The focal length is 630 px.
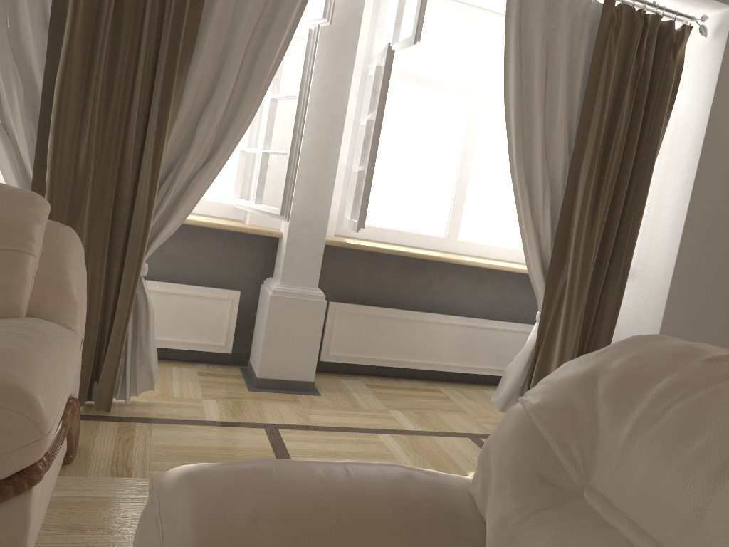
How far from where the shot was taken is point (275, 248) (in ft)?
11.7

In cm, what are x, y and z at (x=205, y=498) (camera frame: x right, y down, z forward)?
(-25, 35, 99)

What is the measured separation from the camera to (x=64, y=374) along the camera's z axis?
1.59m

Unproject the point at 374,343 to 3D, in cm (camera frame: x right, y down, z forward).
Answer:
(6, 41, 372)

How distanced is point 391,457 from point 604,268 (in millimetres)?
1556

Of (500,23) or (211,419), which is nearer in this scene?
(211,419)

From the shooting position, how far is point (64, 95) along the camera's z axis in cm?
235

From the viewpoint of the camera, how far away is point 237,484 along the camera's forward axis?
103 cm

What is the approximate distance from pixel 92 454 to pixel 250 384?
1109 millimetres

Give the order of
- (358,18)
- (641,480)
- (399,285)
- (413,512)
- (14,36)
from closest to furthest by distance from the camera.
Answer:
(641,480), (413,512), (14,36), (358,18), (399,285)

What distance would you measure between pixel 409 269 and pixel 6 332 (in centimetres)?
254

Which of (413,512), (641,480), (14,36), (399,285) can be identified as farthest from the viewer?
(399,285)

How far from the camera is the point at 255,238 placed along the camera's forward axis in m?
3.52

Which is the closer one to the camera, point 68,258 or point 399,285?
point 68,258

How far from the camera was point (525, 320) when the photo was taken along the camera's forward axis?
4142mm

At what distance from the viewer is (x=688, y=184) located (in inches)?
130

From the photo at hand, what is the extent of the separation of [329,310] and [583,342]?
55.2 inches

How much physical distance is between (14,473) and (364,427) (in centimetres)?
179

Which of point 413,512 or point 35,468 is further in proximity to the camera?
point 35,468

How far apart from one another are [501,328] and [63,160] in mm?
2659

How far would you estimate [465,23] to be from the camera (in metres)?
3.86

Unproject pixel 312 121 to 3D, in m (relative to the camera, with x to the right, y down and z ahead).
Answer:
(-0.26, -0.76, 3.14)

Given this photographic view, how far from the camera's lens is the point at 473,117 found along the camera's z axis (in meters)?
3.92
